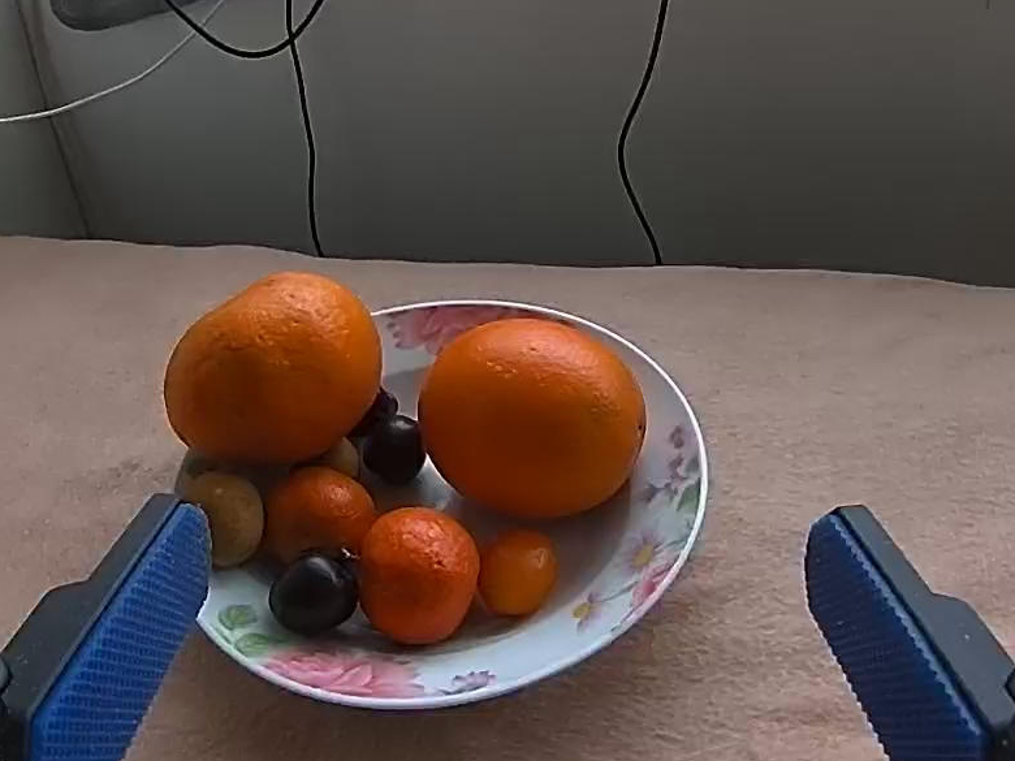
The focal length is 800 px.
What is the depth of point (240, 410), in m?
0.23
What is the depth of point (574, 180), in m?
0.52
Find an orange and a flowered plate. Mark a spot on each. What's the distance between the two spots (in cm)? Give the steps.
Orange: pixel (530, 415), depth ≈ 23.3 cm
Flowered plate: pixel (623, 550), depth ≈ 23.2 cm
Offset across the image ≈ 5.1 cm
Depth offset = 23.3 − 23.2 = 0.1 cm
Straight-line distance = √(offset across the image² + depth offset²) = √(5.1² + 0.1²) = 5.1 cm
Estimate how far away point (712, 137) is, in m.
0.48
